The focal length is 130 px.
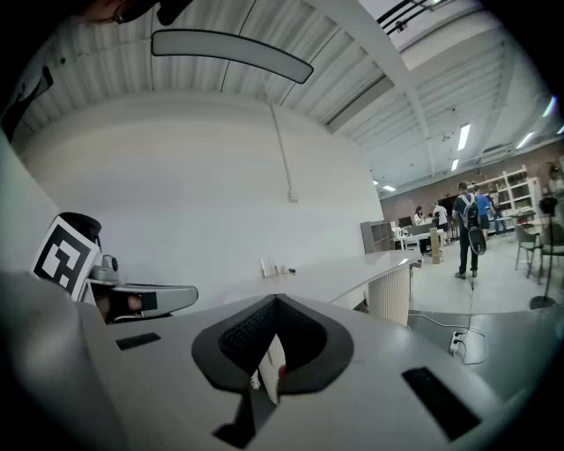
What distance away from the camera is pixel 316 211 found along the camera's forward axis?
117.1 cm

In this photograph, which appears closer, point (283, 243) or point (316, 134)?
point (283, 243)

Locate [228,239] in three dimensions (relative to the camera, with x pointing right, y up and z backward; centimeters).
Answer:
(-31.9, -7.7, -78.3)

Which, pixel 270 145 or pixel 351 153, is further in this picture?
pixel 351 153

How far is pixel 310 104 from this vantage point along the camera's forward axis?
50.05 inches

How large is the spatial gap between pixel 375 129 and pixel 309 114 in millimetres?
1272

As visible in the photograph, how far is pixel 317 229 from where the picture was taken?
3.728 feet

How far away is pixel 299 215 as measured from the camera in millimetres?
1067

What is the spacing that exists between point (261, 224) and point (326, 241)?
0.626 metres

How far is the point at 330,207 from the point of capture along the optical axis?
1.270m

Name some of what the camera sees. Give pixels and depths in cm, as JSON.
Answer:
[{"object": "table", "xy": [353, 269], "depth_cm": 65.5}]

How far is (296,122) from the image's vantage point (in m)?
1.306

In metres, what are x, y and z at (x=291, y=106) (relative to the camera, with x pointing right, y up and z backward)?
(0.128, 1.464, -1.284)

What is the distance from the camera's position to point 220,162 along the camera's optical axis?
2.736 ft

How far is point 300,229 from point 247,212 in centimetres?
43.3

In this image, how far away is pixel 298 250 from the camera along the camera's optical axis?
1.004 metres

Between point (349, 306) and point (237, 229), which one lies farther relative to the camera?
point (349, 306)

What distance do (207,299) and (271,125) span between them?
5.020 ft
